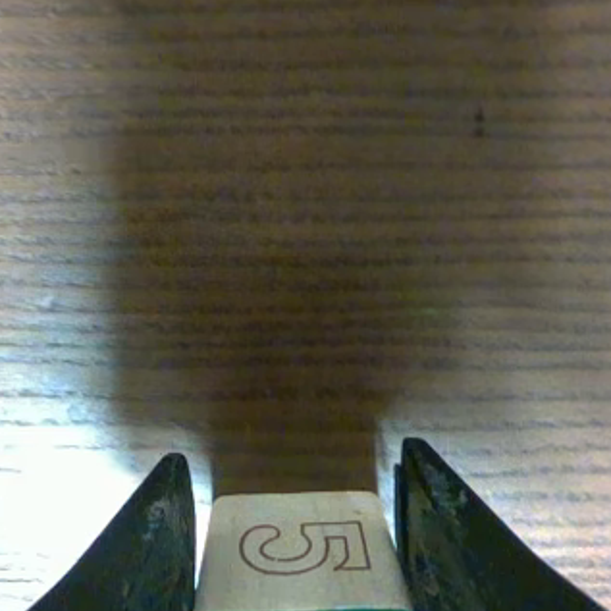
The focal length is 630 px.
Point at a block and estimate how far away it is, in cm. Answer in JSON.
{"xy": [299, 567], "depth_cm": 8.0}
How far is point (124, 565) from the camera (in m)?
0.06
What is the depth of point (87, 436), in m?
0.11
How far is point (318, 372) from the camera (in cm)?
10.9
